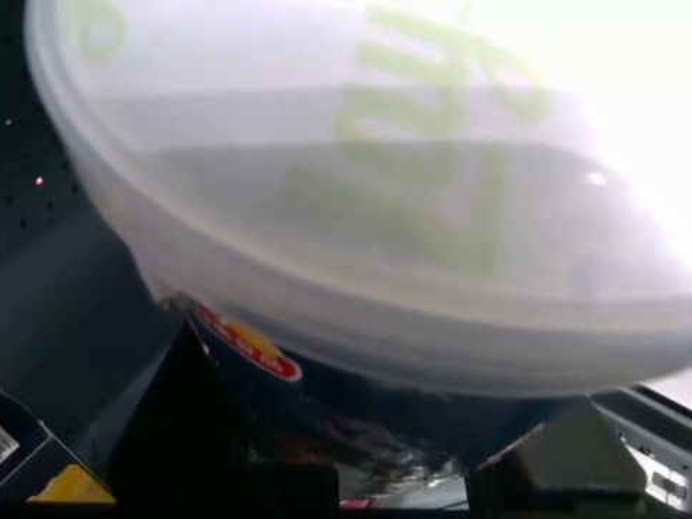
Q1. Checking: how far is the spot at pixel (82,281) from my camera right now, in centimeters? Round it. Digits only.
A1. 34

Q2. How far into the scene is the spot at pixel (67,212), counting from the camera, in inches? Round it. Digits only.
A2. 15

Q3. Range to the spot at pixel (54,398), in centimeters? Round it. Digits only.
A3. 28

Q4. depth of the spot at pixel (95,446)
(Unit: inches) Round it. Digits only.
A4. 10

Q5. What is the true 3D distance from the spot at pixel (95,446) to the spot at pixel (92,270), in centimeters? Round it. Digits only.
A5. 14

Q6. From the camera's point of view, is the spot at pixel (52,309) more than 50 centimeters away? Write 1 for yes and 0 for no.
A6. 0

